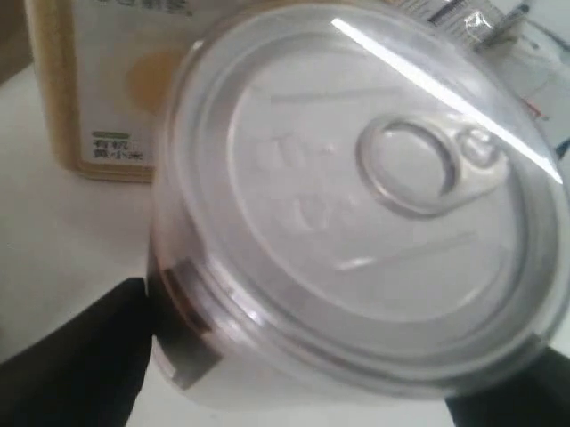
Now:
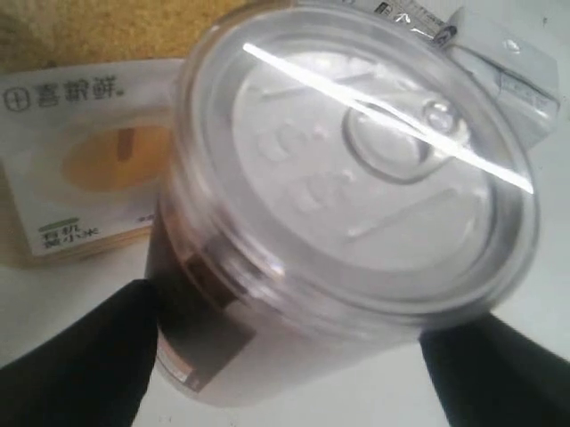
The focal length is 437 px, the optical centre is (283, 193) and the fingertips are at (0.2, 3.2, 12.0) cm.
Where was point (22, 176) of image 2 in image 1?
[89, 74]
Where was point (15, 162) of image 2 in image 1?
[86, 55]
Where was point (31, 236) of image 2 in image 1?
[84, 138]
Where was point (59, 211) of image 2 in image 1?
[114, 121]
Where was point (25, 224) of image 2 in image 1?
[81, 125]
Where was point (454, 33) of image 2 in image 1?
[526, 10]
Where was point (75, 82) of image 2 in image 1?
out of view
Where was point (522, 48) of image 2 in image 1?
out of view
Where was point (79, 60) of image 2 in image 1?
out of view
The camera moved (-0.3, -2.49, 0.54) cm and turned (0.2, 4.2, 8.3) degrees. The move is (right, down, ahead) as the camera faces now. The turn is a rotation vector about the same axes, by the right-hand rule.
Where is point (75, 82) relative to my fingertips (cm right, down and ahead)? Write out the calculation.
Match in image 1: out of view, so can't triangulate
Depth by eye ≈ 10.4 cm
Right of the camera = (x - centre x) × depth / focal length = (75 - 283) × 10.4 / 437 = -5.0 cm
Down from the camera = (y - centre y) × depth / focal length = (82 - 193) × 10.4 / 437 = -2.6 cm
From the fingertips = (right, down, depth) - fingertips = (-5.0, -2.6, 10.4) - (0.2, 3.2, 12.0) = (-5.2, -5.8, -1.6) cm
Between the fingers? no
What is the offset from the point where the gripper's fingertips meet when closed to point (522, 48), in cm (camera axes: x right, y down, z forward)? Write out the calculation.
Match in image 1: out of view, so can't triangulate
Depth by eye ≈ 16.9 cm
Right of the camera ≈ 9.1 cm
Down from the camera ≈ -5.5 cm
From the fingertips = (right, down, depth) - fingertips = (9.1, -5.5, 16.9) - (0.2, 3.2, 12.0) = (8.9, -8.7, 4.9) cm
Between the fingers? no
